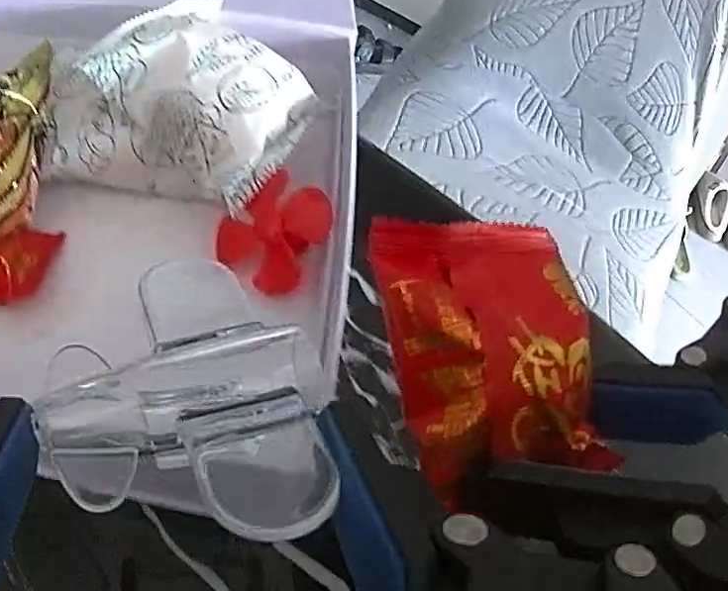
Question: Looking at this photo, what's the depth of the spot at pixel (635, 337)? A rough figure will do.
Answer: roughly 693 mm

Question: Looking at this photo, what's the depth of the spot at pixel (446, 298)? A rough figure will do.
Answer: roughly 131 mm

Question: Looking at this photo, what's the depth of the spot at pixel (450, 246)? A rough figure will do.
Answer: roughly 139 mm

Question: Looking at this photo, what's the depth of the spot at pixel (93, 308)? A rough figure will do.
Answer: roughly 235 mm

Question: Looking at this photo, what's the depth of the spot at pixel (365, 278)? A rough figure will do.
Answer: roughly 280 mm

